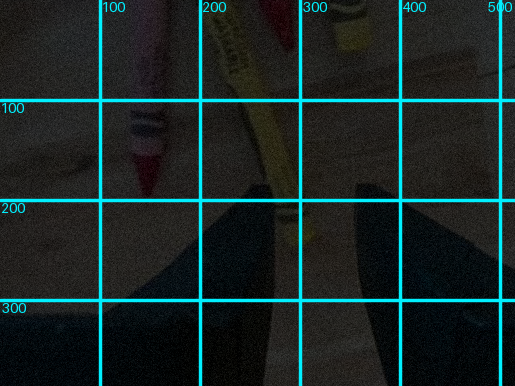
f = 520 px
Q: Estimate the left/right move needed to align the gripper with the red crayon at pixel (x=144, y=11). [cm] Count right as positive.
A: -4.0
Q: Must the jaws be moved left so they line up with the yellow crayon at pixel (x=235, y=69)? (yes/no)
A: yes
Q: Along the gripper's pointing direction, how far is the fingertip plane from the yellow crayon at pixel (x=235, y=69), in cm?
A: 2.5
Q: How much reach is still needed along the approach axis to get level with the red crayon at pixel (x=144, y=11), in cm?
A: 2.6
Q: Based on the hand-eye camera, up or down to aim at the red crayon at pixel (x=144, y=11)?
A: up
